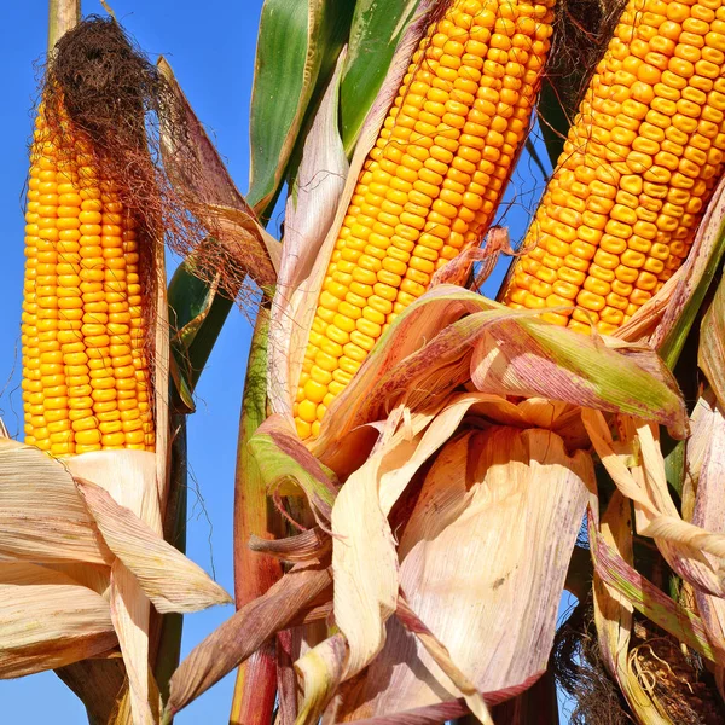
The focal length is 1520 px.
Prompt: Measure the width of the corn cob seen at (80, 306) from the image. Answer in m. Digits only.
Response: 0.052

Prompt: Tell me the distance from the camera to the papery husk seen at (496, 365). Answer in m. Digits only.
Response: 0.575

Prompt: What is the distance between the camera and the corn cob seen at (80, 306)? Answer in m. Digits only.
Response: 0.662

Prompt: What distance is there between the corn cob seen at (80, 306) and the papery husk seen at (496, 365)? Answer in m. Digits only.
Response: 0.196

